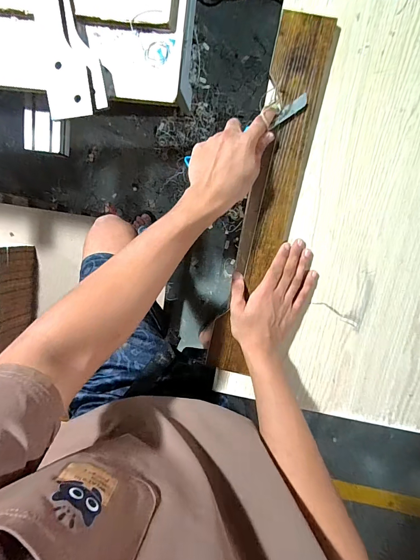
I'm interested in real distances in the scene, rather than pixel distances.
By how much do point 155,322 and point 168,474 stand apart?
363mm

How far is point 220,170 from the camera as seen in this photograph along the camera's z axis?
0.426 metres

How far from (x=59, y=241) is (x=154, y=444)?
114.9 centimetres

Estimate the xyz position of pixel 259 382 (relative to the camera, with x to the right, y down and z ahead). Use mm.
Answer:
(73, 151, 450)

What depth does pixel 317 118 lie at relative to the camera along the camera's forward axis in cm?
47.3

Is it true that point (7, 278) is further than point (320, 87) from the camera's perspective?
Yes

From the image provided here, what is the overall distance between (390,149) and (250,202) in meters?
0.226

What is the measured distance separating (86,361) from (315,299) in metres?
0.367

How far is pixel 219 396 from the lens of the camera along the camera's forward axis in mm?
561

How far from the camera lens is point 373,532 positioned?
1.413 m

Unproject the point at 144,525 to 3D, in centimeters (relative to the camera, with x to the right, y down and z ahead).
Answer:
(-5.1, 19.1, 23.6)

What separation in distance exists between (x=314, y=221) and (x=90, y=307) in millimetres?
364

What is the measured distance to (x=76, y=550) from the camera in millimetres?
182

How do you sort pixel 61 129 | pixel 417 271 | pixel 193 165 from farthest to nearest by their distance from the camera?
pixel 61 129 > pixel 417 271 > pixel 193 165

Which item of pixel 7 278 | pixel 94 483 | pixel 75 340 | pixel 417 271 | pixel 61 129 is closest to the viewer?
pixel 94 483

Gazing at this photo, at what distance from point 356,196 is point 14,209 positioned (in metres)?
1.369

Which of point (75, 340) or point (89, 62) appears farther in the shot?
point (89, 62)

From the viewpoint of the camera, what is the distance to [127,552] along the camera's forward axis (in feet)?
0.689

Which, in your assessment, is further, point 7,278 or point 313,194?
point 7,278

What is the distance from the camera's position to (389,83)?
0.461 metres

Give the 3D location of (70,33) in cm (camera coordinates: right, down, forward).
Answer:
(-24.9, -43.9, 54.7)

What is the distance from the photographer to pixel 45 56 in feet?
1.802

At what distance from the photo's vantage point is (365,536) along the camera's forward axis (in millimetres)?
1422
